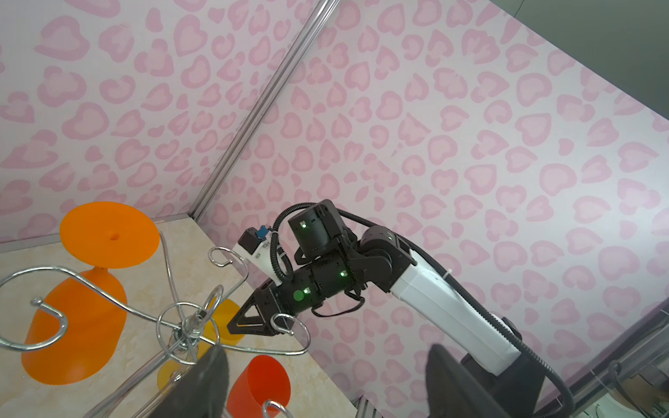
**Can you tell how much farther the camera is from the spot at (560,117) than from the spot at (1,42) (cm)?**
32.6 centimeters

**Next, the distance between the spot at (379,372) and the spot at (170,34). Measure in cm.**
90.5 centimeters

**Estimate depth: the spot at (279,45). Measure in cm.**
74.6 centimeters

**Which has the larger distance to the camera, the spot at (170,34) or the spot at (379,372)?**
The spot at (379,372)

**The spot at (373,174) — depth (cm)?**
79.8 centimeters

